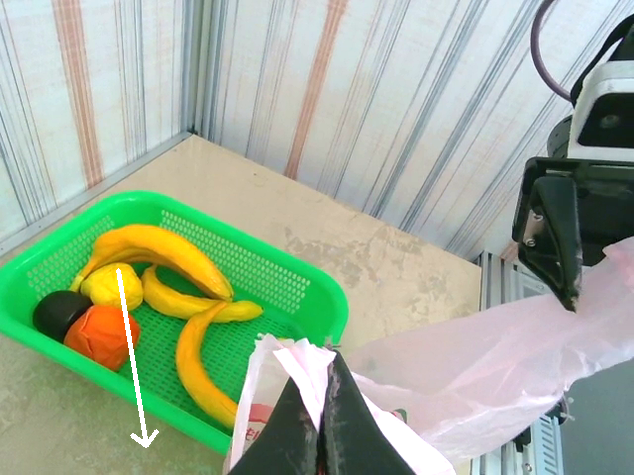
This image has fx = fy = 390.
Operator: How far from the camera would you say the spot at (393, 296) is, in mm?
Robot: 686 mm
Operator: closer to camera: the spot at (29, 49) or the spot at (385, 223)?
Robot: The spot at (29, 49)
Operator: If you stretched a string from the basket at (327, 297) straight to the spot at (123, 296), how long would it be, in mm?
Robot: 264 mm
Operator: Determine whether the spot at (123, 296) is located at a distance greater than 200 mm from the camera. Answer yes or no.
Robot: Yes
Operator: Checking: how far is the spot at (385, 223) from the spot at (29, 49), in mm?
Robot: 661 mm
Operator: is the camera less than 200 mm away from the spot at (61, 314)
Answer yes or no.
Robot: No
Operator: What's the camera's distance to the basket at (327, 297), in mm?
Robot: 534 mm
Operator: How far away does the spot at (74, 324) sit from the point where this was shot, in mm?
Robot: 434 mm
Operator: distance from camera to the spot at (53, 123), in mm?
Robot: 575 mm
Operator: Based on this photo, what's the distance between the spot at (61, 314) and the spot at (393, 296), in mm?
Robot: 498 mm
